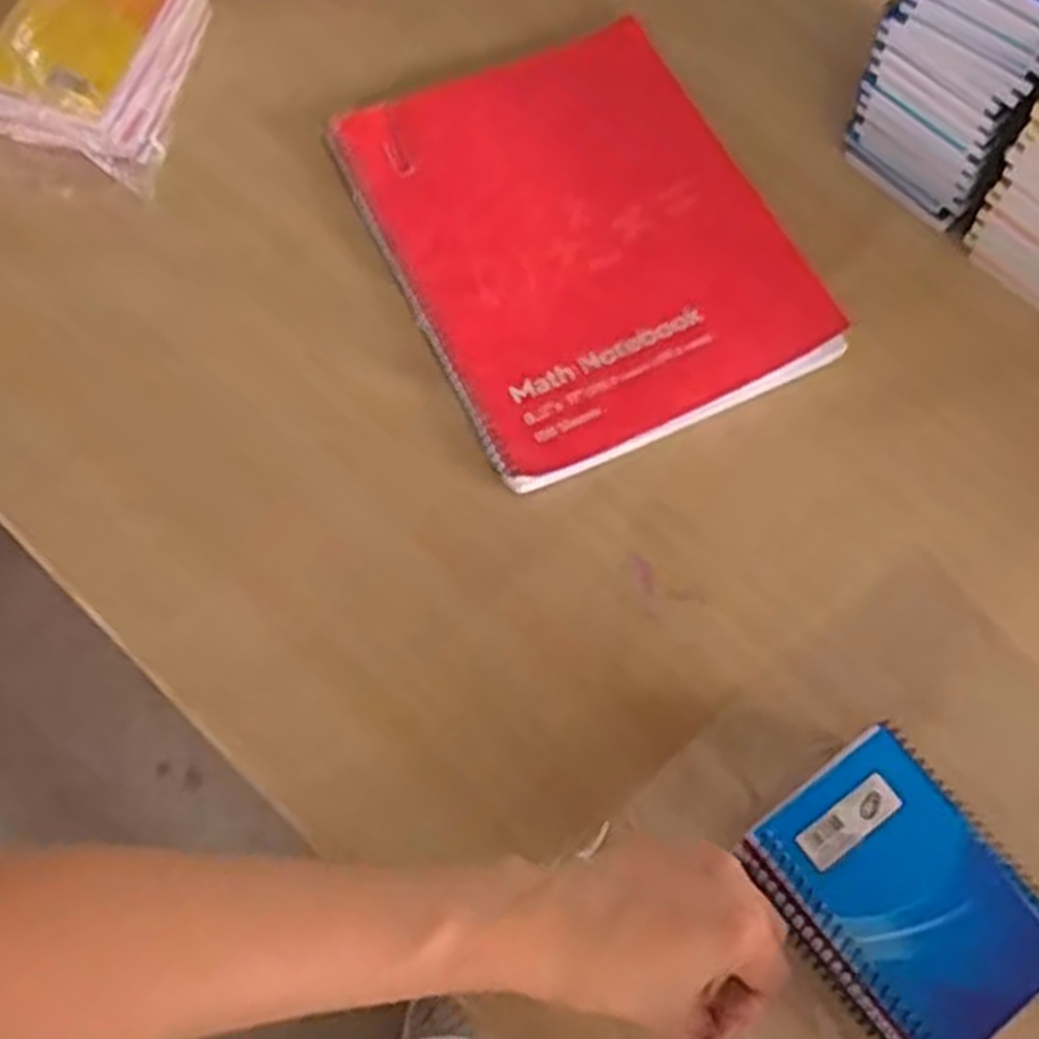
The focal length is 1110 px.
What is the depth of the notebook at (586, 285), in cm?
65.3
